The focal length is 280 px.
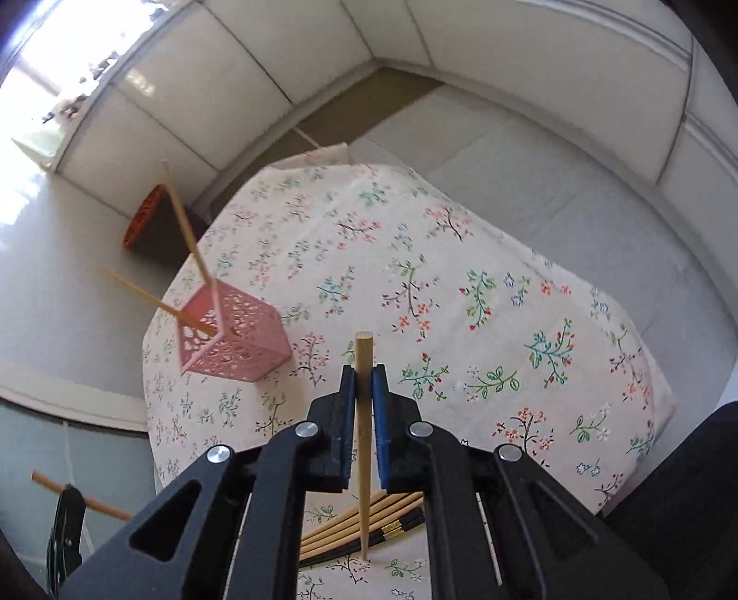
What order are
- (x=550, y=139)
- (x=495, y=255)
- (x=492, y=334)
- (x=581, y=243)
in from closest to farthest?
1. (x=492, y=334)
2. (x=495, y=255)
3. (x=581, y=243)
4. (x=550, y=139)

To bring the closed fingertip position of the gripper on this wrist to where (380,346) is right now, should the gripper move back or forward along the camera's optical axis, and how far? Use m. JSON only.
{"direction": "forward", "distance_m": 0.129}

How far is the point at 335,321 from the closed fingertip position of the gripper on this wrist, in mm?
163

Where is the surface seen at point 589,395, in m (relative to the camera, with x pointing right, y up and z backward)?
(0.179, -0.072, -0.166)

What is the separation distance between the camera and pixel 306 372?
28.3 centimetres

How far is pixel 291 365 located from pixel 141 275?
86.9 cm

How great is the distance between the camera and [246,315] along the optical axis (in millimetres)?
261

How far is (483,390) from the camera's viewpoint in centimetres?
20.8

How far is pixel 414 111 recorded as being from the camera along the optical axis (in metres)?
0.725

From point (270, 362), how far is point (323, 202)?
0.706ft

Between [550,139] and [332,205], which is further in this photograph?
[550,139]

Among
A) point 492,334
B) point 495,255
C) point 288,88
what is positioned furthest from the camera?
point 288,88

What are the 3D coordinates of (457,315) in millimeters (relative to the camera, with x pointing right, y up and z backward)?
(80, -8, -238)

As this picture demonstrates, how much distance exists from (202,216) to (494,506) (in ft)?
4.197

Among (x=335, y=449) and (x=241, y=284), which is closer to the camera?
(x=335, y=449)

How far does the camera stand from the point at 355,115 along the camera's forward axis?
0.834 meters

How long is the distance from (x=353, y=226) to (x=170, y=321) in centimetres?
37.8

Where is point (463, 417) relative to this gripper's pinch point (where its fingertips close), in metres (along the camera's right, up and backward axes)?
(0.079, -0.054, -0.079)

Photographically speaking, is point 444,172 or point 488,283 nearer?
point 488,283

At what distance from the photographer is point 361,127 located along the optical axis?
793mm

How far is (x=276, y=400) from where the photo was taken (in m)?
0.287

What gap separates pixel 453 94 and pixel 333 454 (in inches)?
38.90

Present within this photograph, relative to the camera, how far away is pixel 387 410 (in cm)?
9.2

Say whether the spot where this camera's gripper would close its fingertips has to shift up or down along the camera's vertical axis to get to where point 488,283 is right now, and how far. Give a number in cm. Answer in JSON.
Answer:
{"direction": "up", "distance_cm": 5.6}

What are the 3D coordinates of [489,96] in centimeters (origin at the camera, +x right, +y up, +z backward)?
(35.8, 60.0, -59.4)

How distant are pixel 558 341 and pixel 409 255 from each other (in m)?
0.162

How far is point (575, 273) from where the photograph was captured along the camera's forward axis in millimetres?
417
